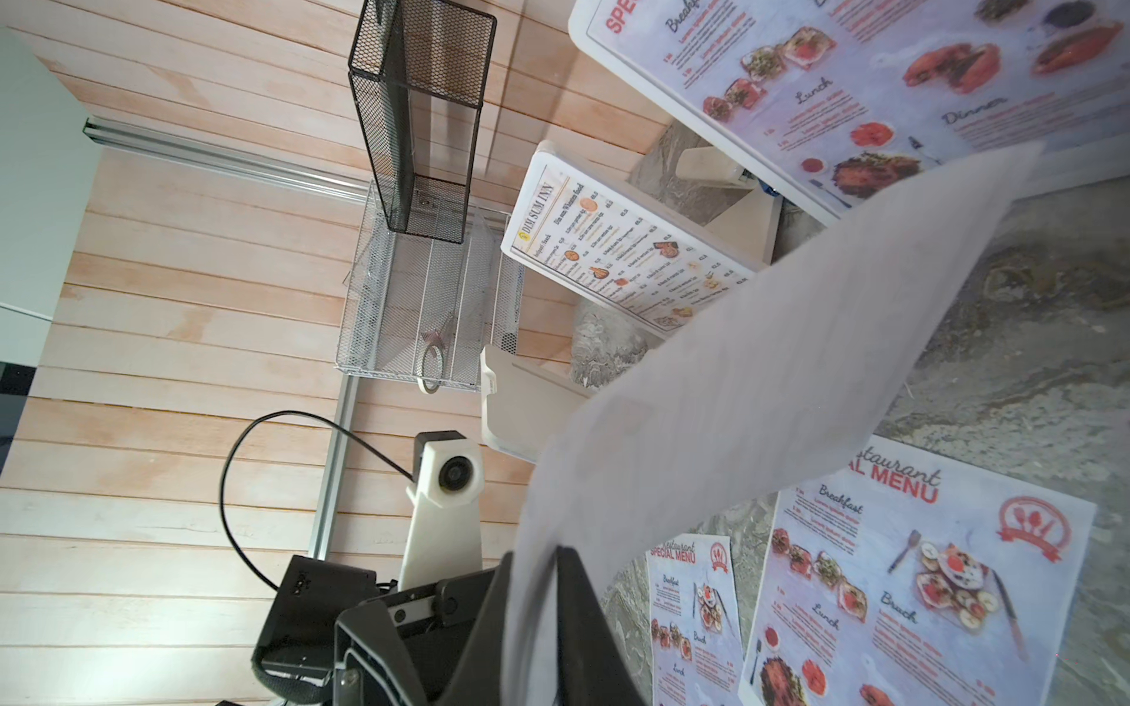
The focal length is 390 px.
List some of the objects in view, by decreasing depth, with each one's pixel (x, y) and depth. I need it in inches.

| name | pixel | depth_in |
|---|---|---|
| silver wire mesh basket | [424, 311] | 29.5 |
| restaurant menu sheet | [697, 642] | 14.2 |
| white plastic holder | [750, 226] | 13.7 |
| restaurant menu sheet | [593, 237] | 13.0 |
| restaurant menu sheet | [901, 575] | 8.5 |
| restaurant menu sheet | [848, 100] | 7.4 |

